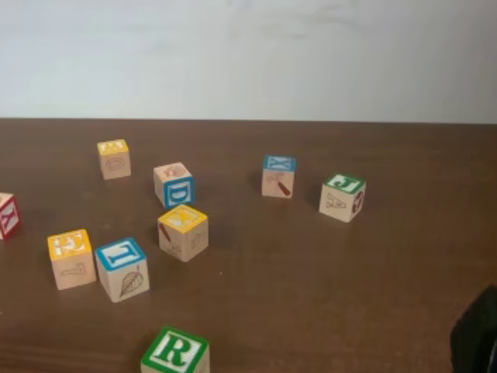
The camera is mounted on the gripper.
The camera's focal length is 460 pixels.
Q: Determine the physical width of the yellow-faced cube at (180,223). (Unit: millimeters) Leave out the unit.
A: 39
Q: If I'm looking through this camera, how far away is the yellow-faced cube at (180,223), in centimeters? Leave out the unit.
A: 36.7
